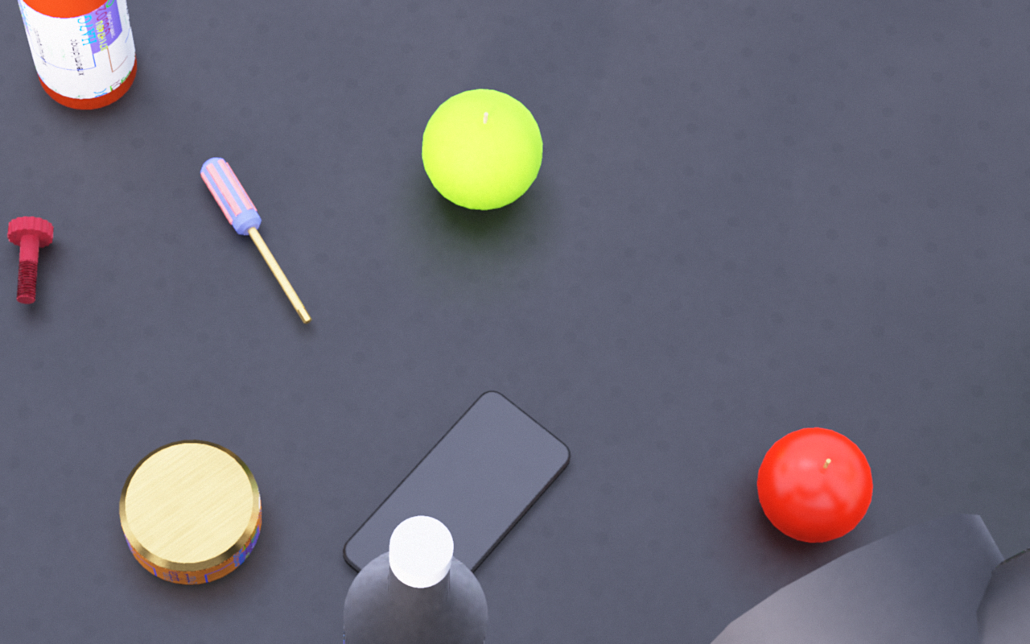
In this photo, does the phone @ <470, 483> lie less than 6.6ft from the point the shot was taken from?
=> Yes
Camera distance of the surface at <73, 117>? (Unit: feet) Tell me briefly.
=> 4.7ft.
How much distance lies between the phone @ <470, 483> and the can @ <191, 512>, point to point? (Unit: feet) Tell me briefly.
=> Roughly 0.6ft in a straight line.
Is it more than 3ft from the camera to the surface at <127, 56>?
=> Yes
